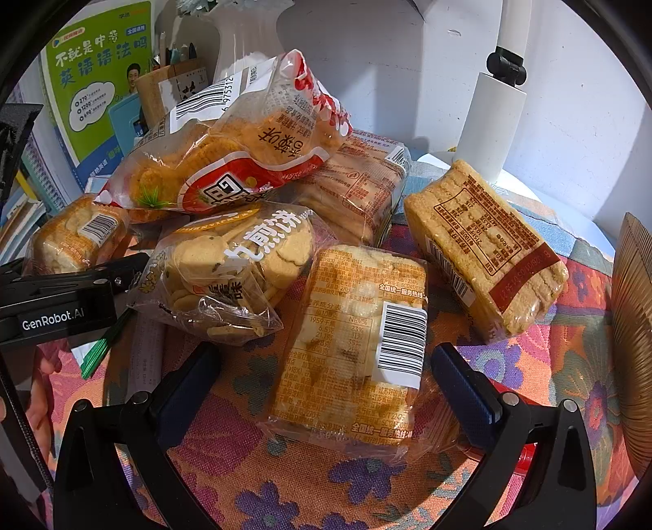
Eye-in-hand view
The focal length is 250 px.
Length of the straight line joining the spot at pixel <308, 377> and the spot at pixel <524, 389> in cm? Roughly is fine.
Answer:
approx 11 cm
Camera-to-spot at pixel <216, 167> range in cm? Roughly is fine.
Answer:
About 8 cm.
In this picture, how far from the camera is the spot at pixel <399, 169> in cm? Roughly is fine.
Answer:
I'd estimate 13 cm.
